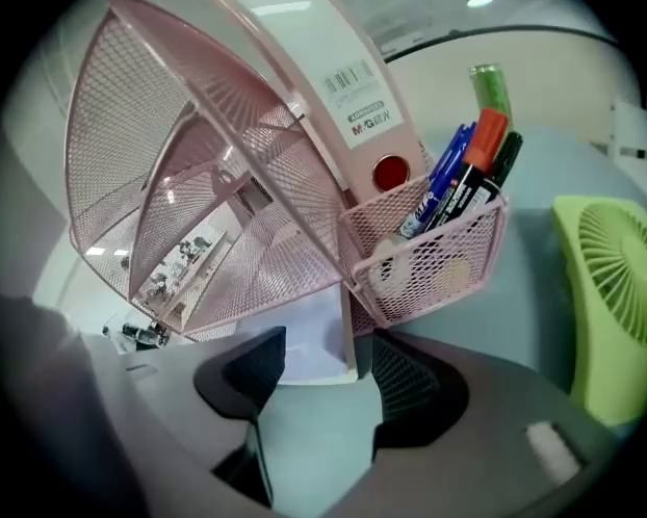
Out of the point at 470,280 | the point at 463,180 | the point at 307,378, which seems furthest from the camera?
the point at 307,378

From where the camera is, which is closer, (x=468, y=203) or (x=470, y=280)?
(x=468, y=203)

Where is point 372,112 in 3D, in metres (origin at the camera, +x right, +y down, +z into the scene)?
(0.031, -0.092, 0.073)

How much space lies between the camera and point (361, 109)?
0.073 metres

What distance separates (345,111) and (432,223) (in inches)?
3.40

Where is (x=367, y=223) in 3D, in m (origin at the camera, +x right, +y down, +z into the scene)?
(0.034, -0.028, 0.116)

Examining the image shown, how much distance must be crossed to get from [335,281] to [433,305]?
3.40 inches

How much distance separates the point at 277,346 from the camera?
0.088m

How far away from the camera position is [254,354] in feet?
0.220

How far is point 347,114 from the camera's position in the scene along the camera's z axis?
7.5 centimetres

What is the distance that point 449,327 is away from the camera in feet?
0.305

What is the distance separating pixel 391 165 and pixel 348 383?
6.76 inches

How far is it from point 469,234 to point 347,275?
6.8cm

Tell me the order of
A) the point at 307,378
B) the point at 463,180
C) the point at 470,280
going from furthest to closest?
the point at 307,378 → the point at 470,280 → the point at 463,180

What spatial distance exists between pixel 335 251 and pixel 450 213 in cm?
6.5

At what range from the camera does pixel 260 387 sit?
0.066 meters

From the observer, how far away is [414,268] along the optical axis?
0.083 meters

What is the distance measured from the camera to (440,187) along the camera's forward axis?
0.245ft

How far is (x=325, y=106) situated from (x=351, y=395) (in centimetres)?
20.6

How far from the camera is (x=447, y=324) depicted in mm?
95

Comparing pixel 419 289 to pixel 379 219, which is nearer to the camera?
pixel 419 289

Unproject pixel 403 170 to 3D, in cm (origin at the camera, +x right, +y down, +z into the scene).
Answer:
(5.8, -6.5, 9.7)

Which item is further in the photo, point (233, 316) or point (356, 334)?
point (356, 334)
